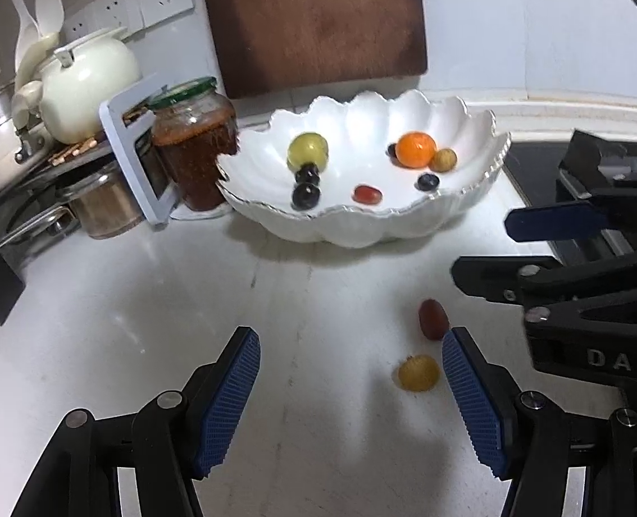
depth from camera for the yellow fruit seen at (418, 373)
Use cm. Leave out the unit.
17.8
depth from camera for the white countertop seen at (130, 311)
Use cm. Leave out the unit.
29.4
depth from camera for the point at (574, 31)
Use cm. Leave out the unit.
30.0
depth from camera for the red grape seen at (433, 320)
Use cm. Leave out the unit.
20.6
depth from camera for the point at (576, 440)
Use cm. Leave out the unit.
5.7
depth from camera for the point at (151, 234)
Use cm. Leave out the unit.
39.2
